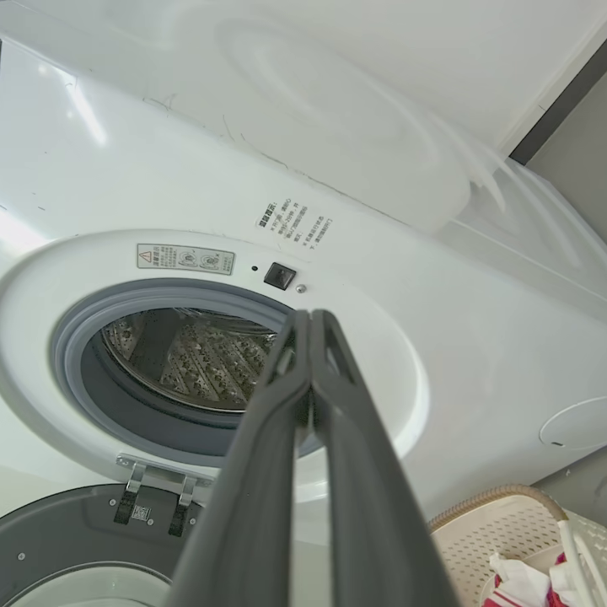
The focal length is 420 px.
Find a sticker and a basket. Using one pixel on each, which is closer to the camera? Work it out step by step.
Sticker: pixel (156, 255), depth ≈ 35.2 cm
Basket: pixel (512, 523), depth ≈ 49.8 cm
Compare the depths: 35.2 < 49.8
Closer to the camera: sticker
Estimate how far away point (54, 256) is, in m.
0.350
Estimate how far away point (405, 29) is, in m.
0.731
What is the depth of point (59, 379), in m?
0.471
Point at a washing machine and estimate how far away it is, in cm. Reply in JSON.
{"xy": [133, 178], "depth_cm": 28.6}
